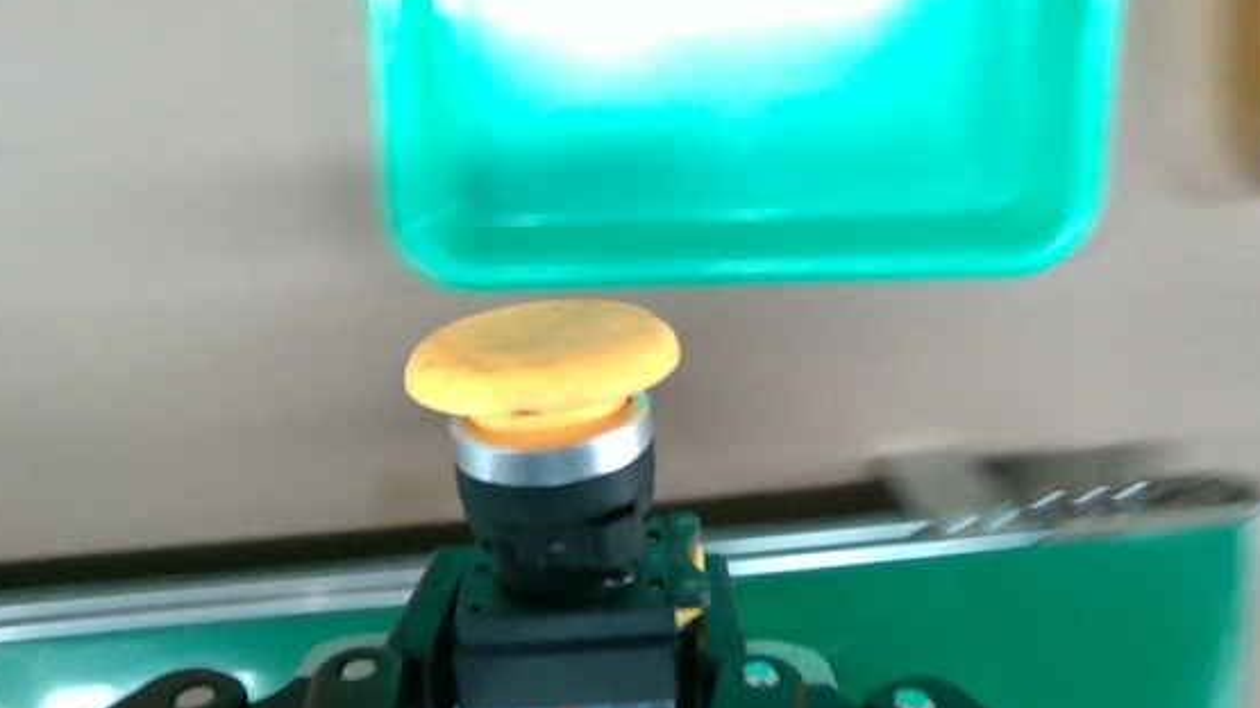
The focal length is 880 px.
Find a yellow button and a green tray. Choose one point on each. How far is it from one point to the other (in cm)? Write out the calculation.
Yellow button: pixel (543, 373), depth ≈ 12.4 cm
Green tray: pixel (736, 7), depth ≈ 31.5 cm
Gap across the image ≈ 12.2 cm
Depth gap = 31.5 - 12.4 = 19.1 cm
Straight-line distance = √(gap across the image² + depth gap²) = √(12.2² + 19.1²) = 22.7 cm
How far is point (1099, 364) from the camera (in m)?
0.35
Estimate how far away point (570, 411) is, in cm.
12.6
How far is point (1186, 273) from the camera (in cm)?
34.1
